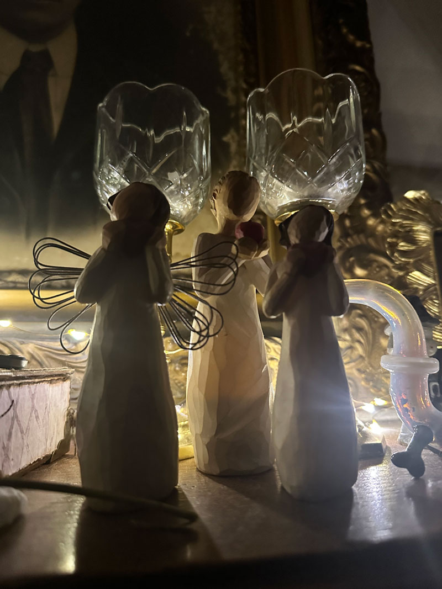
Taking depth into account, the crystal candle holder located at (306, 142) and the white robe figurine located at (129, 357) are 16.4 centimetres apart.
Of the white robe figurine located at (129, 357) and the glass candle holder rim located at (305, 71), the camera is closer to the white robe figurine.
As far as I can tell, the crystal candle holder located at (306, 142) is 28.1 centimetres from the camera.
Checking the spot at pixel (141, 150) against the spot at pixel (322, 303), the farther from the camera turns out to be the spot at pixel (141, 150).
Looking at the spot at pixel (144, 471) and the spot at pixel (8, 106), the camera sits closer to the spot at pixel (144, 471).
